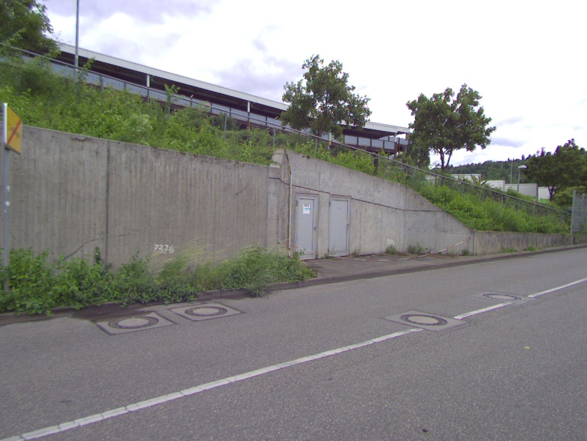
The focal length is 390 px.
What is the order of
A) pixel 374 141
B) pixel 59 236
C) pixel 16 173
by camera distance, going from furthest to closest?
pixel 374 141 → pixel 59 236 → pixel 16 173

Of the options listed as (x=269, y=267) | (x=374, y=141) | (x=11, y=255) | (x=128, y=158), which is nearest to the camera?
(x=11, y=255)

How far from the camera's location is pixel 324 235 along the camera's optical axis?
1311cm

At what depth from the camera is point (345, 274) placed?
33.4ft

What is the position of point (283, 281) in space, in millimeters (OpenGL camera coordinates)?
(-232, -1309, -8751)

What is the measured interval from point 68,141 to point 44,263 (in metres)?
2.20

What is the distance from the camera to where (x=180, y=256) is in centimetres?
771

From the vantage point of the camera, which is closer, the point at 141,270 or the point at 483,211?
the point at 141,270

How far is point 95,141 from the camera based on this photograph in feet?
24.0

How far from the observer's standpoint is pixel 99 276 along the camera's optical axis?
6.96 metres

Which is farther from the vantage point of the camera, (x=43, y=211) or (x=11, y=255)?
(x=43, y=211)

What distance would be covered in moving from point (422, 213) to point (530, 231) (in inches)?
329

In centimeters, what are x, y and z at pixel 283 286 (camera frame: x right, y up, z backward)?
(-23, -142, -873)

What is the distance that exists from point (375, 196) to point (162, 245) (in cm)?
904

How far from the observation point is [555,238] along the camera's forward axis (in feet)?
78.6

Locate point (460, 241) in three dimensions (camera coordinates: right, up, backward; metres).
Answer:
(6.68, -0.81, -16.27)

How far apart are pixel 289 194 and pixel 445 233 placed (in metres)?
7.67

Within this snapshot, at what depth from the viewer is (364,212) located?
14562 millimetres

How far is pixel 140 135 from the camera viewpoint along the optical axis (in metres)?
9.41

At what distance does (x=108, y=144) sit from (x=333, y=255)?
817 centimetres

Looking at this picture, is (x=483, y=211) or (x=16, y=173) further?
(x=483, y=211)

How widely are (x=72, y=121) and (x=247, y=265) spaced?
4927 mm

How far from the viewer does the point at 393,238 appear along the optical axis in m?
15.9
